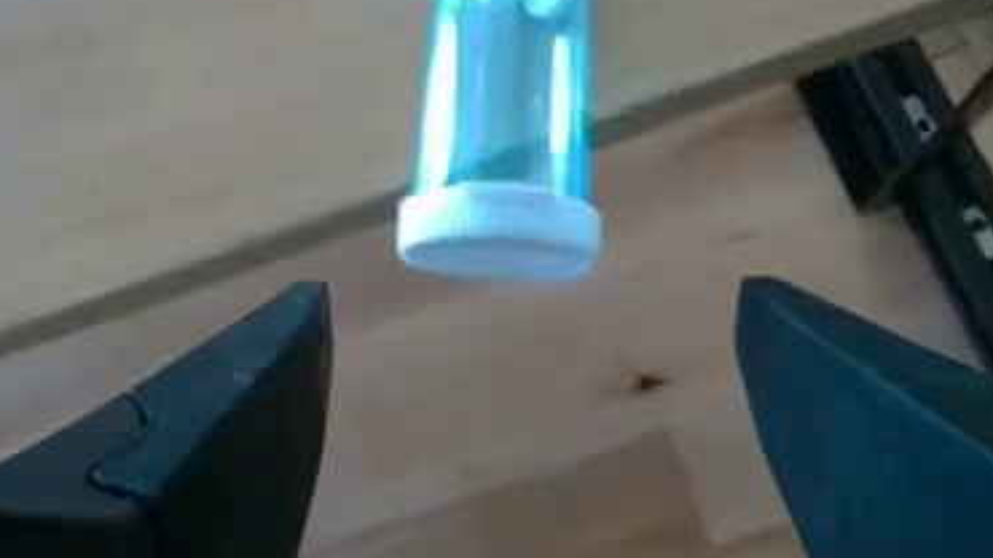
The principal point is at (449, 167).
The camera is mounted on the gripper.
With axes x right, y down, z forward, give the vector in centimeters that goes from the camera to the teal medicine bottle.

(0.4, 0.7, 11.1)

